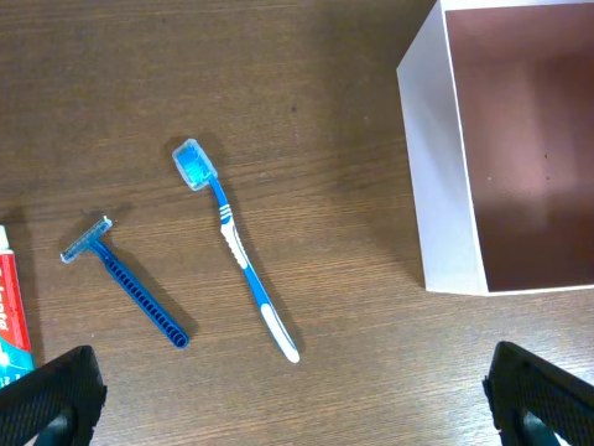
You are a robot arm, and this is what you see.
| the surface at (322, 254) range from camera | 32.1 cm |
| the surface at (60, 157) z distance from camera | 32.2 cm |
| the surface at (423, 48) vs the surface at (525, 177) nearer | the surface at (423, 48) |
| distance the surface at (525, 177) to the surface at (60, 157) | 38.4 cm |
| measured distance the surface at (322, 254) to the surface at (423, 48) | 16.9 cm |
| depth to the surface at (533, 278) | 32.4 cm |
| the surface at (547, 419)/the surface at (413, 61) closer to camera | the surface at (547, 419) |
